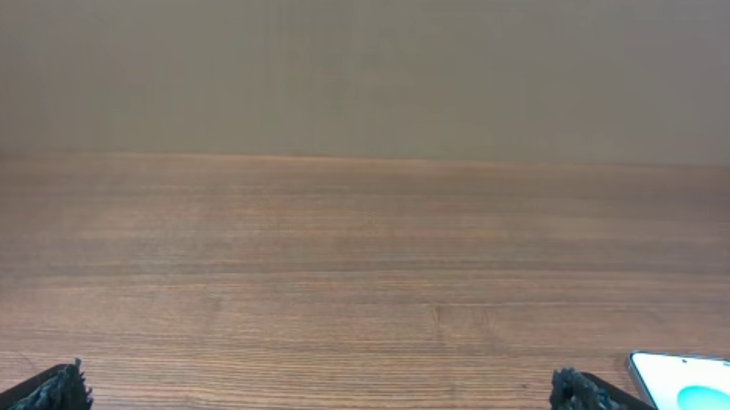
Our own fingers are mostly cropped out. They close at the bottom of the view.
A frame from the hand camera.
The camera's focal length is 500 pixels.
From the tips of the fingers, how far forward along the approach axis is the phone near <700, 390>?
[A] 334 millimetres [B] 74 millimetres [C] 157 millimetres
Answer:
[C] 157 millimetres
How far is the phone near <700, 390> displaced sideways from the gripper fingers?
[A] 230 millimetres to the left [B] 230 millimetres to the right
Answer:
[B] 230 millimetres to the right
